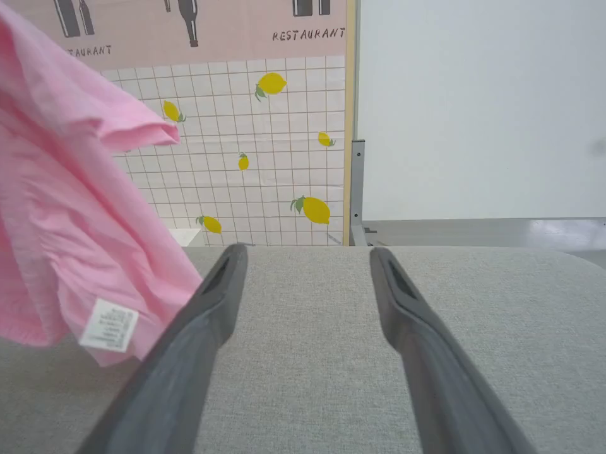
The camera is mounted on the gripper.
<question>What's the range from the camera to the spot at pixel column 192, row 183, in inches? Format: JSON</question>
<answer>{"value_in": 36.5}</answer>
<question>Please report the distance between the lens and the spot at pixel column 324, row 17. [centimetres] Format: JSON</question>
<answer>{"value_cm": 71.6}</answer>
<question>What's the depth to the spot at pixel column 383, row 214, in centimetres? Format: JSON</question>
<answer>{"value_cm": 111.6}</answer>
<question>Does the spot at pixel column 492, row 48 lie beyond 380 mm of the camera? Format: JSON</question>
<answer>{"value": true}</answer>
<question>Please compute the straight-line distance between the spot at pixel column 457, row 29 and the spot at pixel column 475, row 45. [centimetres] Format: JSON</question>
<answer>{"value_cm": 6.9}</answer>
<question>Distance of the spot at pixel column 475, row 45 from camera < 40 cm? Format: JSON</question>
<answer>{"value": false}</answer>
